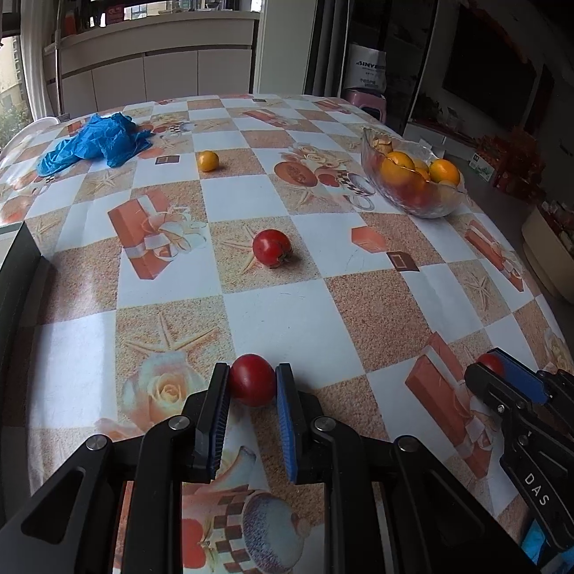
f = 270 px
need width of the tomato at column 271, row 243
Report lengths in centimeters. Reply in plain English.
Width-wise, the tomato at column 271, row 243 comes in at 2.2 cm.
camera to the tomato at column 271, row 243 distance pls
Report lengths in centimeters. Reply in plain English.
The tomato at column 271, row 243 is at a depth of 15.7 cm.
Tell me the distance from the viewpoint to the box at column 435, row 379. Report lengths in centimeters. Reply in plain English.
The box at column 435, row 379 lies at roughly 13.2 cm from the camera.
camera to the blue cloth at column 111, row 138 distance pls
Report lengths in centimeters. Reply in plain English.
The estimated depth of the blue cloth at column 111, row 138 from the camera is 24.2 cm.
